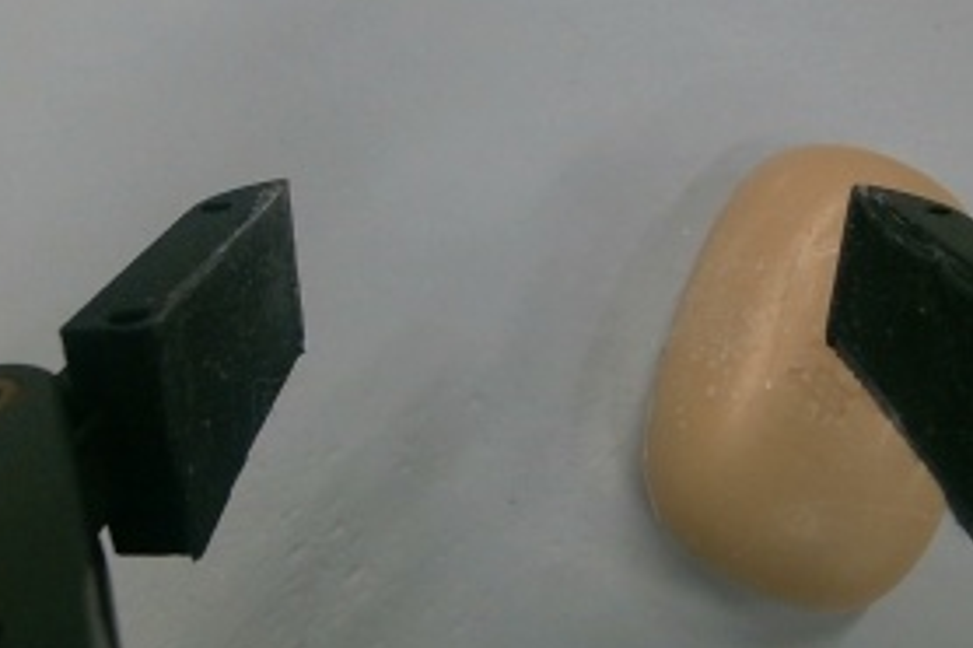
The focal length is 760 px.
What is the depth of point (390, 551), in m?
0.150
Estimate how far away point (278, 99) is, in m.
0.184
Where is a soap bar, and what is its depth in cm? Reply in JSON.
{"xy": [792, 492], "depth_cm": 13.4}
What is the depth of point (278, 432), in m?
0.157
